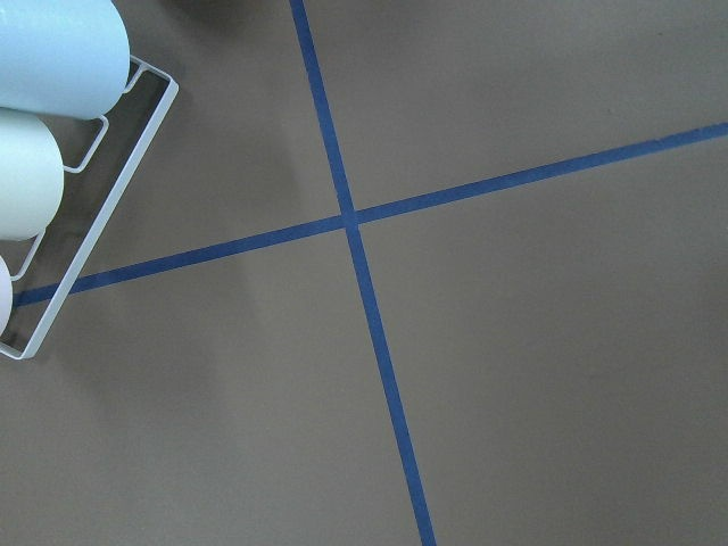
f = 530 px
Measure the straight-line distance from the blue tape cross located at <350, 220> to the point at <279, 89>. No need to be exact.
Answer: Around 11 centimetres, point to point.
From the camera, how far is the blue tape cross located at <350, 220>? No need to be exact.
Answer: The camera is 38 centimetres from the blue tape cross located at <350, 220>.
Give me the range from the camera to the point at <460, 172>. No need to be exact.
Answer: Looks like 39 centimetres.
